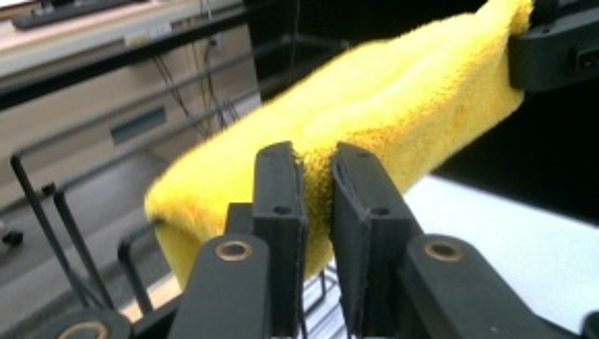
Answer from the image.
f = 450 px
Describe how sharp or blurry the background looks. The background looks soft and somewhat blurry.
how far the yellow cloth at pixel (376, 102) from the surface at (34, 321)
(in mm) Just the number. 1472
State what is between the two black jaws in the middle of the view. A fuzzy yellow cloth is pinched between the two black jaws.
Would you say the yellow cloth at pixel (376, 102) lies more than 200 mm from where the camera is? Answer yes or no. no
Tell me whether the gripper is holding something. Yes, it is.
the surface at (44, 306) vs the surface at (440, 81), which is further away surface at (44, 306)
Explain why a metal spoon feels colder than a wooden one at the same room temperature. Metal conducts heat away from your hand faster than wood does.
